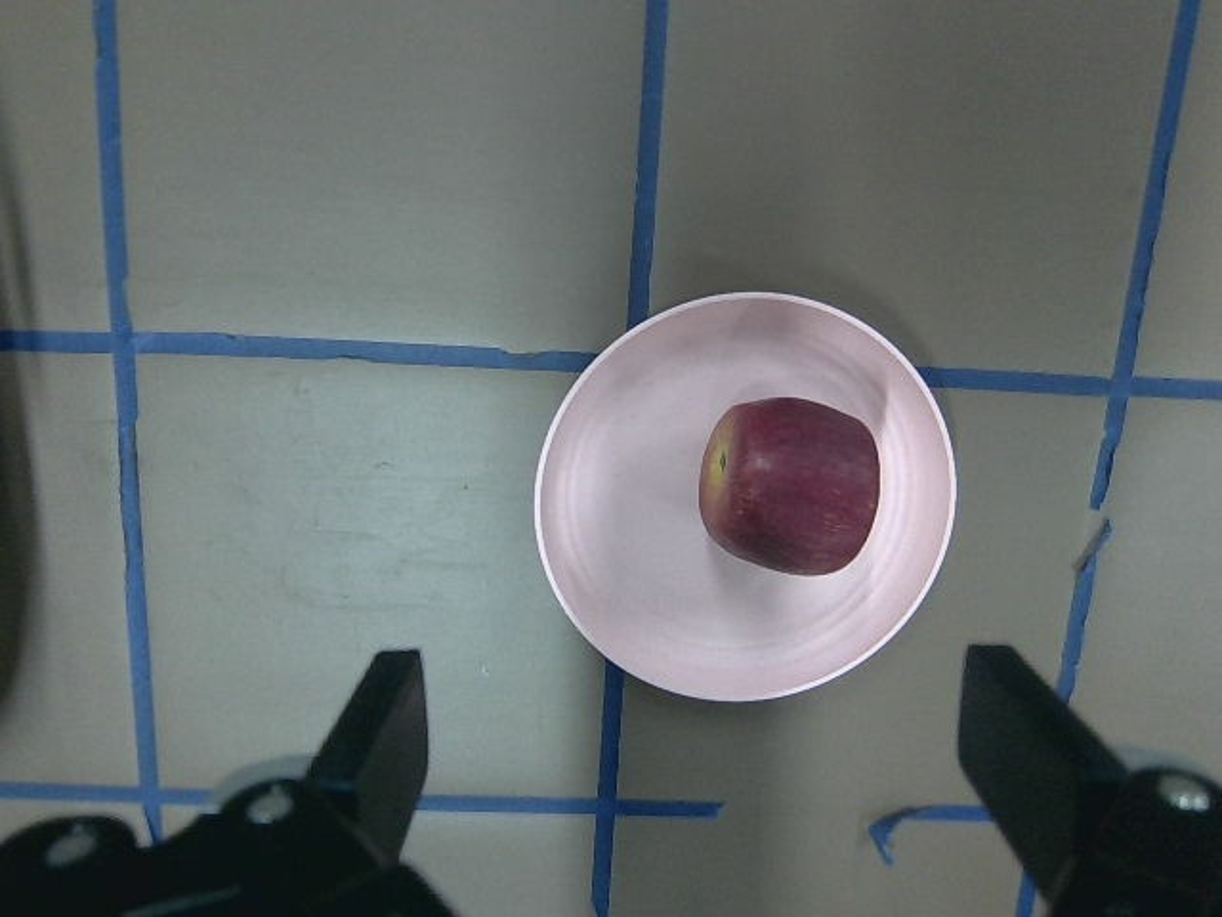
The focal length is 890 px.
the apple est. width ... 7.8 centimetres
